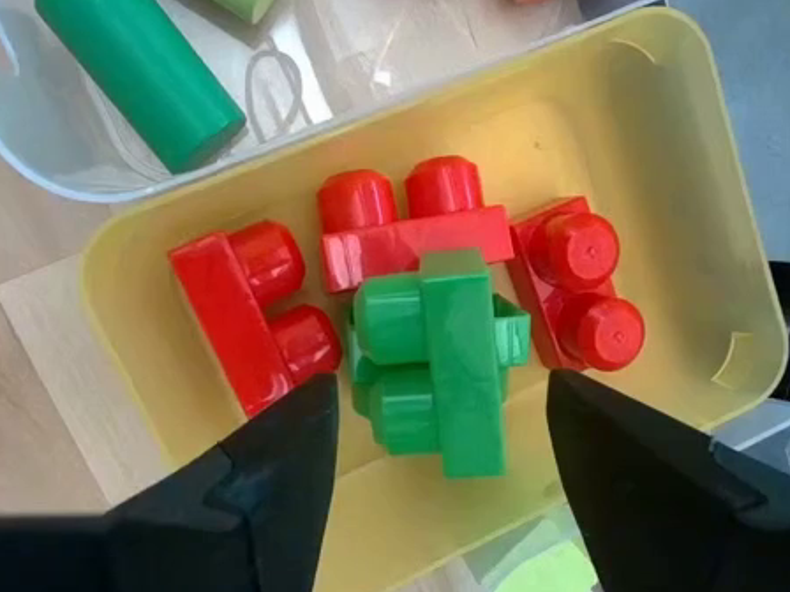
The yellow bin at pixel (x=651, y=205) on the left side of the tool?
no
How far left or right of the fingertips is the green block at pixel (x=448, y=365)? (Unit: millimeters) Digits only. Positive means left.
-7
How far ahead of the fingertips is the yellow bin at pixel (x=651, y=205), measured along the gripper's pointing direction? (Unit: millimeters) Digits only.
114
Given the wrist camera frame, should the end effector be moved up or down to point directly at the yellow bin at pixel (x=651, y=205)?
up
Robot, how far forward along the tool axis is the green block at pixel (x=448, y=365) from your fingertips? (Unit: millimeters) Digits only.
48
